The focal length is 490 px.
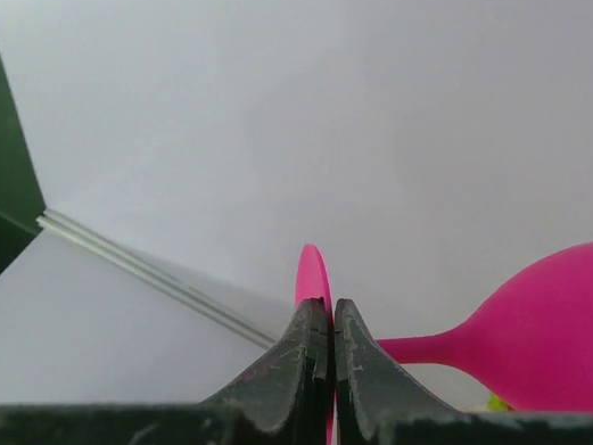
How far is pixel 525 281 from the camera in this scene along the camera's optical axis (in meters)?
0.170

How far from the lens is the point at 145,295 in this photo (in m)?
1.060

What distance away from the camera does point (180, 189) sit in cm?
77.7

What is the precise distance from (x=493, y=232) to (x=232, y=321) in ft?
2.186

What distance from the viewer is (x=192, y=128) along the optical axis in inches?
25.24

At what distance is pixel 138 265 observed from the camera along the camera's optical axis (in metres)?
1.070

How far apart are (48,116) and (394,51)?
0.583 metres

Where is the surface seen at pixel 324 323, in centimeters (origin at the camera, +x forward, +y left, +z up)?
(12.0, -0.7, -2.5)

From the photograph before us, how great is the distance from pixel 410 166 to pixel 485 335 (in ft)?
1.231

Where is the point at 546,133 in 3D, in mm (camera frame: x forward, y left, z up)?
(412, -219, 78)

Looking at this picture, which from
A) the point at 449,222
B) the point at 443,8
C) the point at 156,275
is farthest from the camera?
the point at 156,275

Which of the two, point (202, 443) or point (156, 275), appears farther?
point (156, 275)

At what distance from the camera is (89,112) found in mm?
725

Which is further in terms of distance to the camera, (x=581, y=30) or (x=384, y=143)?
(x=384, y=143)

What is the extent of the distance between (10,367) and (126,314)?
0.709 feet

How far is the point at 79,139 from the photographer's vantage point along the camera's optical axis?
0.800 metres

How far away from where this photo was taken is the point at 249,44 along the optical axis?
49.7 cm

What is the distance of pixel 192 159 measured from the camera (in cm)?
69.9

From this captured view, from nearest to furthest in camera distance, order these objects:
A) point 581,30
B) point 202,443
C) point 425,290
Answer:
1. point 202,443
2. point 581,30
3. point 425,290

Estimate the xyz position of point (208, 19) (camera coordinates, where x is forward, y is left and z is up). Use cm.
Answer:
(49.6, 8.4, 19.7)

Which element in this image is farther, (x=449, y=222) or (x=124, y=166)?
(x=124, y=166)

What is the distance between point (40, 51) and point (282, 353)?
698mm

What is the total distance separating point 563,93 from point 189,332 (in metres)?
0.867
